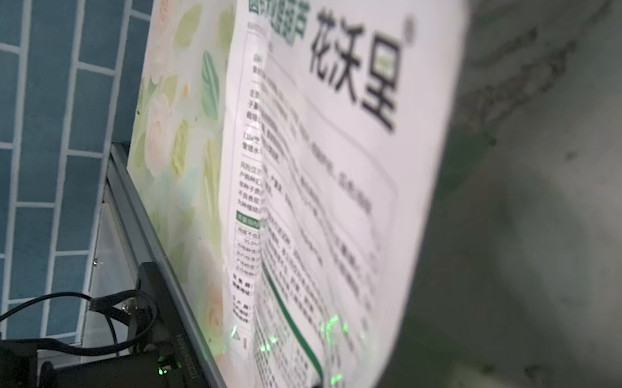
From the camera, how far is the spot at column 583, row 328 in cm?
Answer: 7.5
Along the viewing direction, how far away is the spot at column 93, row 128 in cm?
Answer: 41.9
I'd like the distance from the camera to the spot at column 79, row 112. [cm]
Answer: 40.5
